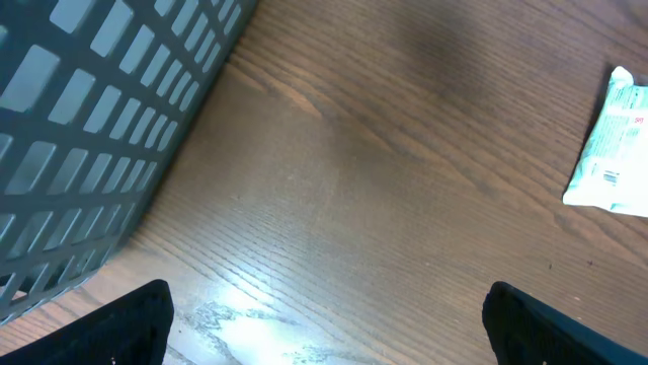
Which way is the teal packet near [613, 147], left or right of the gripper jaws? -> right
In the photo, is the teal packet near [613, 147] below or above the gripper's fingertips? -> above
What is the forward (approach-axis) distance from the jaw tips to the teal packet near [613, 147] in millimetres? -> 219
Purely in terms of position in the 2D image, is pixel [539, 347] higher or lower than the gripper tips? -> lower
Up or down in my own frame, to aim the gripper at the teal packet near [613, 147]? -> down
